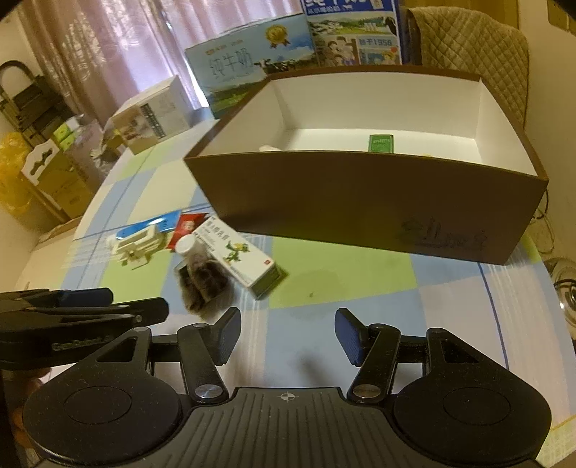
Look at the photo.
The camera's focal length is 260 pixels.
Distance between the brown box at [360, 205] and the point at [205, 284] please
In cm, please. A rough figure will do. Number only. 16
Work out how far the point at [300, 376] is from the camera's viewpoint. In cm, please. A rough figure will do. Number only. 22
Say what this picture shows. A black gripper is held over a table with a striped cloth, where a small pile of items lies beside a large open brown box with a white interior.
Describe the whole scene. A table covered with a blue, green and white striped cloth holds a large open box, brown outside and white inside, with a small green item visible in it. To the left of the box is a little cluster of objects, including a white box with a green design and a dark brown item, and more boxes stand at the back near a patterned curtain. Black gripper parts fill the lower edge of the view, and a quilted tan chair back is visible behind the table.
From the point at [241, 259], how far is the point at [185, 246] in cm? A rough figure will do. Number only. 7
